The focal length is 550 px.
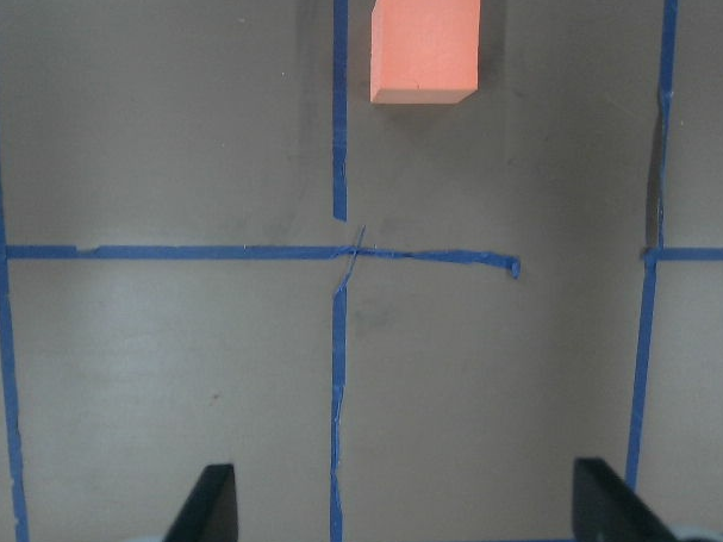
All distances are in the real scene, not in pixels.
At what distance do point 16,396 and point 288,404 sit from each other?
0.203 metres

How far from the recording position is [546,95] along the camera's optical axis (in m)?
0.400

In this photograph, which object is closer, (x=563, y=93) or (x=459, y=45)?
(x=459, y=45)

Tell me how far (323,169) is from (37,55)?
8.22 inches

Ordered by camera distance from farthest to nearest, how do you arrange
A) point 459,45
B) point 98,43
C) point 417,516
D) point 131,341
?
point 417,516, point 131,341, point 98,43, point 459,45

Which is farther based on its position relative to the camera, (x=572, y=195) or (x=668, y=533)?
(x=572, y=195)

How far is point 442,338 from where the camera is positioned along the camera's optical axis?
0.423 metres

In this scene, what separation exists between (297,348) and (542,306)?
0.623ft

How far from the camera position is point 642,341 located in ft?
1.419

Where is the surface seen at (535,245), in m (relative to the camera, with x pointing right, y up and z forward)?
(0.131, 0.019, 0.416)

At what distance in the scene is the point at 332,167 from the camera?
0.399 meters

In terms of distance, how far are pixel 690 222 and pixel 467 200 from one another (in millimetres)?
173

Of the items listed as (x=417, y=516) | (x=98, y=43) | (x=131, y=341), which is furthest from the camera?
(x=417, y=516)

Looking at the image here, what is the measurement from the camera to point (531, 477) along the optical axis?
44.4cm

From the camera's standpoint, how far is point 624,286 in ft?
1.394

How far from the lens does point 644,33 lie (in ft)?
1.303

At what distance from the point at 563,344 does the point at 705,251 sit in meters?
0.129

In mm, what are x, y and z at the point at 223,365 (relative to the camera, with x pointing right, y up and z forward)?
(-104, -71, 416)

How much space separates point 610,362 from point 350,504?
9.19 inches

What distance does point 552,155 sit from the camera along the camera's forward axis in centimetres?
40.7

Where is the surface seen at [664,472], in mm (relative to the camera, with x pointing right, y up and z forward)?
(247, -165, 451)

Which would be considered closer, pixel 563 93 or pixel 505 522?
pixel 563 93

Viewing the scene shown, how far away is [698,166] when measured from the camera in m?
0.414
